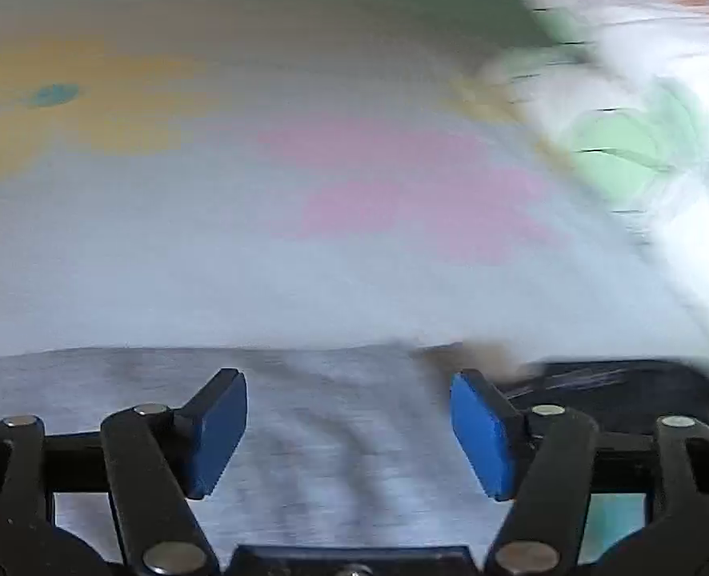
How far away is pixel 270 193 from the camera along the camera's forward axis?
507mm

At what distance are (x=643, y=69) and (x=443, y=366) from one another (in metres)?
0.383

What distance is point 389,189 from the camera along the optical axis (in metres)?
0.564

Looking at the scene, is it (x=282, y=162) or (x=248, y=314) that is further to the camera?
(x=282, y=162)

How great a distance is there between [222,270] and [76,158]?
0.576ft

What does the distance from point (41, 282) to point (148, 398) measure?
0.121 m

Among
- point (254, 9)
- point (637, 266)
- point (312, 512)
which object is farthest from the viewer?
point (254, 9)

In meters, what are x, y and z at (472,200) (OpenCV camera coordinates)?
(0.119, -0.088, 0.593)

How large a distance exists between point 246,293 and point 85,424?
15.7 cm

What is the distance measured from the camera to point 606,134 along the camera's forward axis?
1.932 feet

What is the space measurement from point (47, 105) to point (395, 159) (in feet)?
1.165

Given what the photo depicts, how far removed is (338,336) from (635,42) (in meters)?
0.451

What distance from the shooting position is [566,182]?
667mm

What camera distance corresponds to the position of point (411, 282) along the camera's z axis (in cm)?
48.1

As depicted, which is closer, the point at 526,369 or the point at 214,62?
the point at 526,369

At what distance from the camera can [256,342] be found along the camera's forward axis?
0.393m

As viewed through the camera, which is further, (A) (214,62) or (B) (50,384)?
(A) (214,62)

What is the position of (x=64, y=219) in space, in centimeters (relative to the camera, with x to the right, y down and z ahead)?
(-22.1, -4.9, 41.7)

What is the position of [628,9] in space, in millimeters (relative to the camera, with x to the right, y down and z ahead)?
(321, -319, 591)

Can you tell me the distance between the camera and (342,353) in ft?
1.329

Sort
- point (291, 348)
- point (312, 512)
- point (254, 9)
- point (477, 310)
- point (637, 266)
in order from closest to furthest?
point (312, 512) → point (291, 348) → point (477, 310) → point (637, 266) → point (254, 9)

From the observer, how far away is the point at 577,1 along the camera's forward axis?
2.056 feet

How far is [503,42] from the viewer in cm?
99.0
